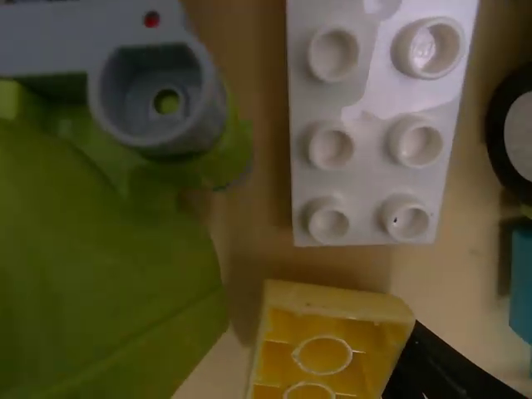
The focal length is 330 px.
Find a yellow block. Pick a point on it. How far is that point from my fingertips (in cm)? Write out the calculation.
Where the fingertips would meet: at (274, 320), depth ≈ 9.5 cm
Yellow block: at (331, 342), depth ≈ 7.7 cm
Forward = object depth - fingertip depth = 7.7 - 9.5 = -1.8 cm
Right of the fingertips ≈ 1.3 cm
Down from the fingertips ≈ -0.1 cm
Total distance = √(forward² + right² + down²) = √((-1.8)² + 1.3² + (-0.1)²) = 2.2 cm
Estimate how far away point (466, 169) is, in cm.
7.7
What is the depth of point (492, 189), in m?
0.079
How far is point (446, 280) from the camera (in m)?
0.091
